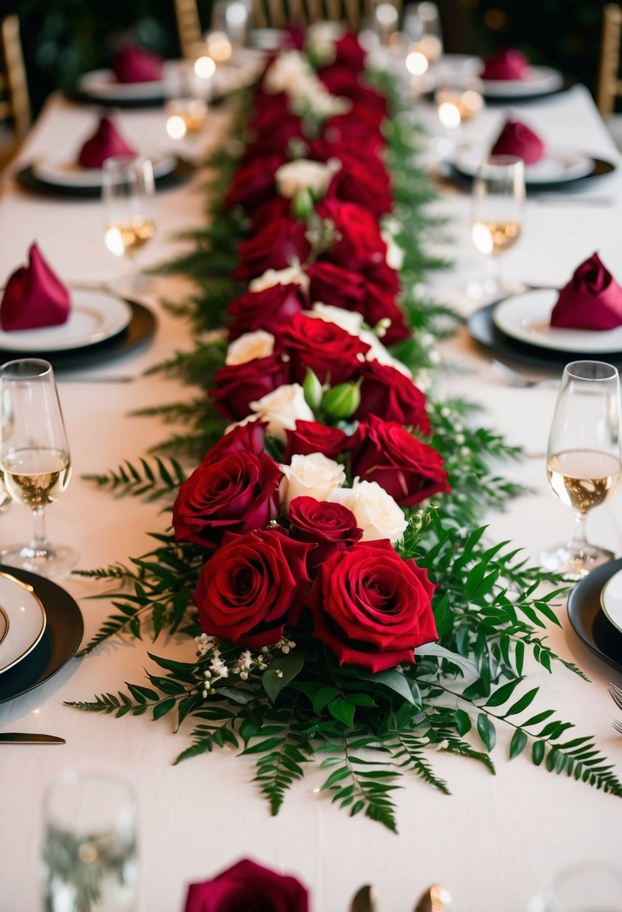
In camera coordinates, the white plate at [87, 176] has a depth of 10 ft.
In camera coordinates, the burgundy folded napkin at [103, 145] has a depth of 10 ft.
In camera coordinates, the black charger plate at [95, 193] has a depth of 10 ft.
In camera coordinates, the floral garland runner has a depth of 6 ft.
